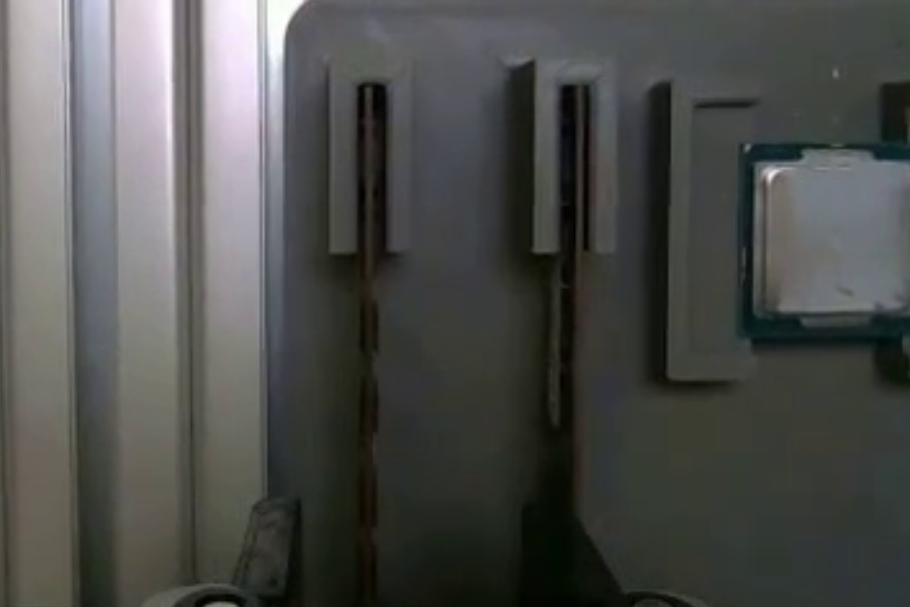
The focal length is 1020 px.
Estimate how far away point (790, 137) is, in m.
0.20
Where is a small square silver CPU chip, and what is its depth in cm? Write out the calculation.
Pixel: (834, 237)
Edges: (835, 147), (835, 333)
Apparent size = 333 - 147 = 186 px
True size ≈ 3.5 cm
Depth = focal length × true size / apparent size = 1020 × 3.5 / 186 = 19.2 cm
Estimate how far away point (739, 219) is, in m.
0.19
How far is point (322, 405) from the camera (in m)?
0.20
